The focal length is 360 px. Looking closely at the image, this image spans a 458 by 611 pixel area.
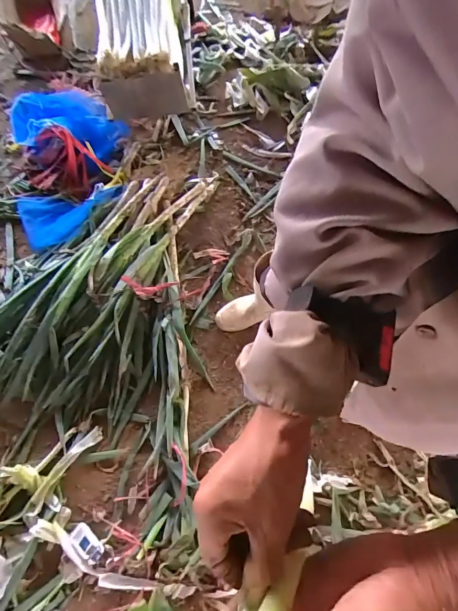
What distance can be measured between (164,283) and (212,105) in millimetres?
949

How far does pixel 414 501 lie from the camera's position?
1134mm

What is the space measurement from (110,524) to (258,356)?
1.196 meters

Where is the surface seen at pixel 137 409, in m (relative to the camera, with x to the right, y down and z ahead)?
(-0.322, 0.366, 1.258)

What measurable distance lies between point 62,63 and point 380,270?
2.399 metres

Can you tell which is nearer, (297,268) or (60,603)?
(297,268)

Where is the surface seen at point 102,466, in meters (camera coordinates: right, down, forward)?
(-0.434, 0.551, 1.225)

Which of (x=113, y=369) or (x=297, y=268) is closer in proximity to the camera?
(x=297, y=268)

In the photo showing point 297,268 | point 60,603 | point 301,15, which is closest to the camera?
point 297,268

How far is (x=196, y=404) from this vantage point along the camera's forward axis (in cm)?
123.7

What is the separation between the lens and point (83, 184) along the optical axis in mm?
1615

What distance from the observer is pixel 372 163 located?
0.884ft

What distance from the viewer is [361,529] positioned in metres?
1.114

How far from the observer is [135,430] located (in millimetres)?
1244

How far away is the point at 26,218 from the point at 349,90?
152.8 centimetres

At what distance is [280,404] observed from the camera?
0.845 ft

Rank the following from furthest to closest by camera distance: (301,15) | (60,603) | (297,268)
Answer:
(301,15) → (60,603) → (297,268)

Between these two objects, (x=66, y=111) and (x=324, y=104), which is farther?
(x=66, y=111)

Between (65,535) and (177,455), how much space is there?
442mm

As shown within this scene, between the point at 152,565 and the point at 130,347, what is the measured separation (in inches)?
27.23

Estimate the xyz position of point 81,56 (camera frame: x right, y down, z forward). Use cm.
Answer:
(-77.7, -130.8, 190.7)

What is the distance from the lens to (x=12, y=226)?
1.581m

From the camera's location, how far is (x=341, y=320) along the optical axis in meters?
0.306
